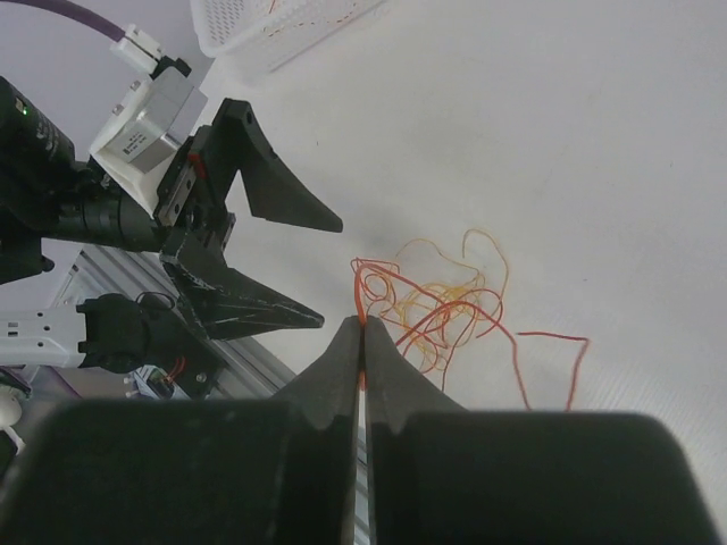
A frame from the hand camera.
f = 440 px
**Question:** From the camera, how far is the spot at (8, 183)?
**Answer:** 0.246 m.

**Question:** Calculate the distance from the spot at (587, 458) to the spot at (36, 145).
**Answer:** 0.302 m.

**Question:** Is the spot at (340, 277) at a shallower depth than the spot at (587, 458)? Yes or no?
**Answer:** No.

